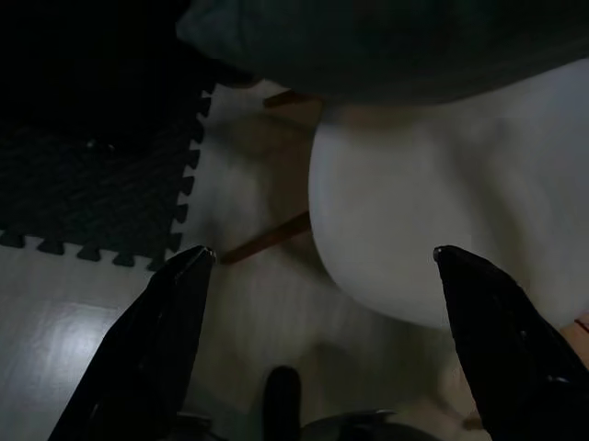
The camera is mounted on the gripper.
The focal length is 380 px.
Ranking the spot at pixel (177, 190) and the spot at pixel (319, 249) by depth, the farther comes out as the spot at pixel (177, 190).
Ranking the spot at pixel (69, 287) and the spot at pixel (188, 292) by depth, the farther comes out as the spot at pixel (69, 287).
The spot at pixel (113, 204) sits 61.4 centimeters from the camera.
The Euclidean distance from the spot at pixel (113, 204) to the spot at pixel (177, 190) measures 10.3 centimeters.
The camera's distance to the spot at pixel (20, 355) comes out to 55.8 centimeters.
